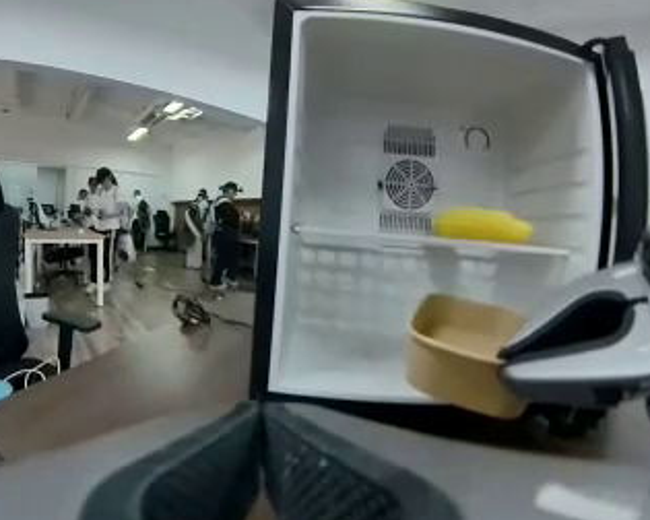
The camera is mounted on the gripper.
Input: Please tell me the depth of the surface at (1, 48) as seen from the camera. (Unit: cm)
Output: 123.5 centimeters, roughly.
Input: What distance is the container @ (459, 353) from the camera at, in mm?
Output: The depth is 216 millimeters.
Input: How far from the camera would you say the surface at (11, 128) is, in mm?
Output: Somewhere near 2696 millimeters.
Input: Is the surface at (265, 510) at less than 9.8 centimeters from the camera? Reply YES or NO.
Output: NO
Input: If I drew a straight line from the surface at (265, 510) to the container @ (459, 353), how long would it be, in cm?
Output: That's roughly 19.9 centimeters.
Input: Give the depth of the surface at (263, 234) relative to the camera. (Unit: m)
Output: Approximately 0.312 meters.
